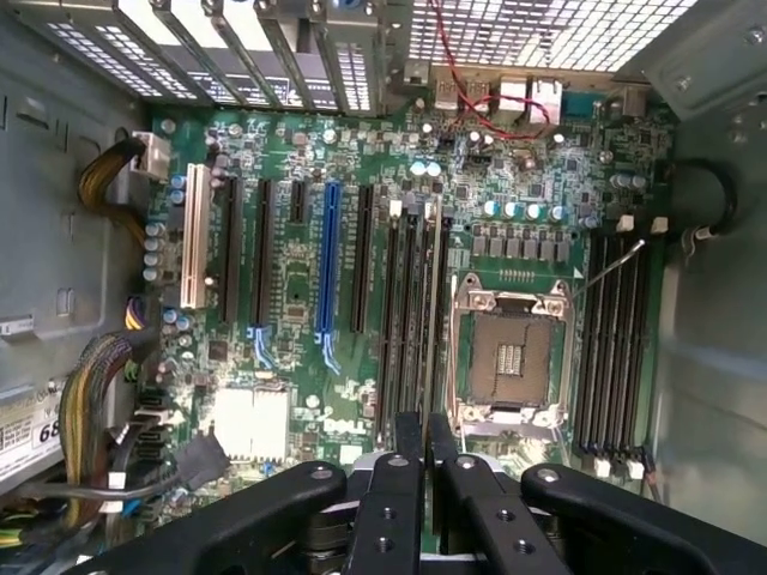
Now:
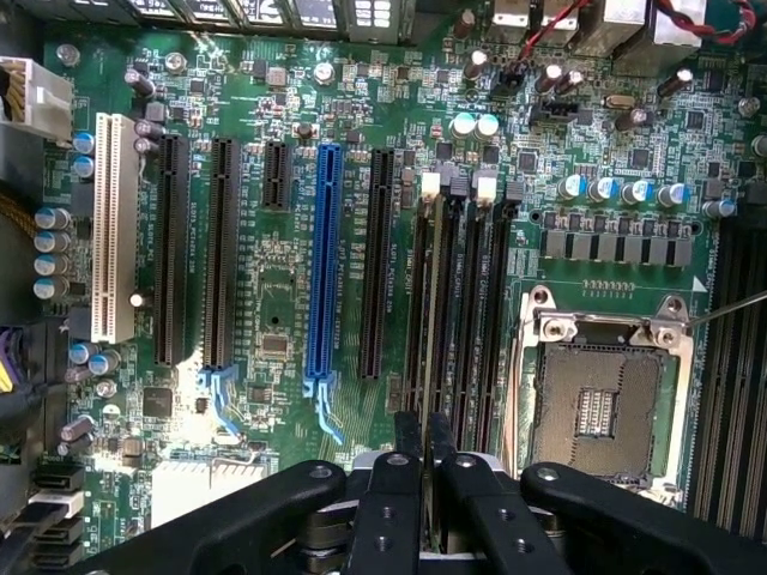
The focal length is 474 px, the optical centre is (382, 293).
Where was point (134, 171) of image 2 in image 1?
[208, 199]
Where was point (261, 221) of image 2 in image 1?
[288, 231]
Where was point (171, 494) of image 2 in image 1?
[227, 410]
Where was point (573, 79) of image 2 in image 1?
[486, 141]
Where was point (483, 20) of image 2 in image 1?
[431, 102]
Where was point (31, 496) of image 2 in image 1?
[137, 409]
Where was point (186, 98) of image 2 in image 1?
[241, 152]
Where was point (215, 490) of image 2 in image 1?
[256, 408]
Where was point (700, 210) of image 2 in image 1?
[577, 223]
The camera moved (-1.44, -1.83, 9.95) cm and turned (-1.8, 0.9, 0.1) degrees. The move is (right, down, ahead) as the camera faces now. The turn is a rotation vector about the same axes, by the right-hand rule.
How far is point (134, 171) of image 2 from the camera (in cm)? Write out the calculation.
In image 1: (208, 199)
Lens distortion: small
With the camera's turn undone = (208, 199) rotated by (1.8, -0.9, -0.1) degrees = (198, 183)
Disparity in x = 198 − 134 = 64 px
Pixels from centre = 198 − 382 = -184 px
Depth = (focal length × move right − pixels from centre × move ahead) ÷ disparity = (474 × (-1.44) − (-184) × 9.95) ÷ 64 = (-682.56 − (-1830.8)) ÷ 64 = 1148.24 ÷ 64 = 17.9 cm
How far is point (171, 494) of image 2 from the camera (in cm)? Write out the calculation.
In image 1: (227, 410)
Lens distortion: small
With the camera's turn undone = (227, 410) rotated by (1.8, -0.9, -0.1) degrees = (220, 395)
Disparity in y = 395 − 494 = -99 px
Pixels from centre = 395 − 293 = 102 px
Depth = (focal length × move down − pixels from centre × move ahead) ÷ disparity = (474 × (-1.83) − 102 × 9.95) ÷ (-99) = (-867.42 − 1014.9) ÷ (-99) = -1882.32 ÷ (-99) = 19.0 cm
